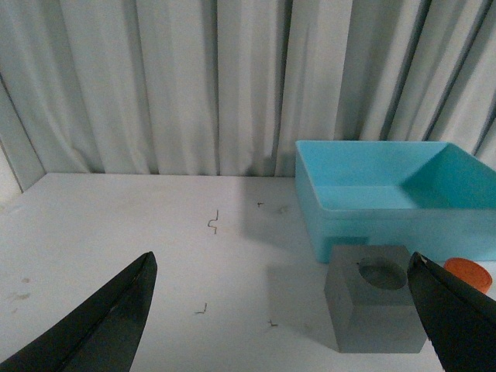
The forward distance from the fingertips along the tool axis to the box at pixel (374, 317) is 4.9 inches.
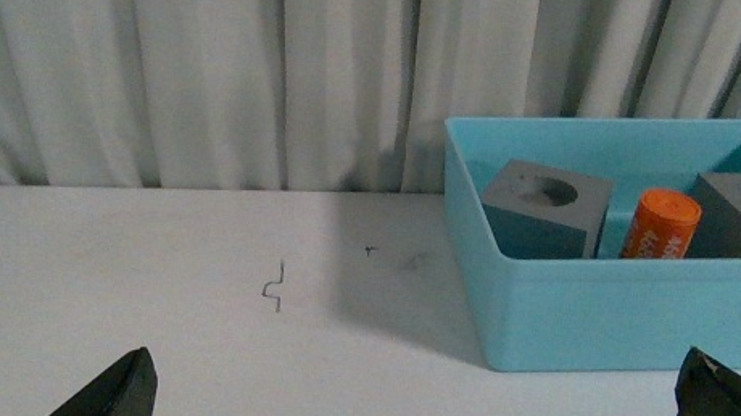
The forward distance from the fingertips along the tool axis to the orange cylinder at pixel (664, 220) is 12.6 inches.
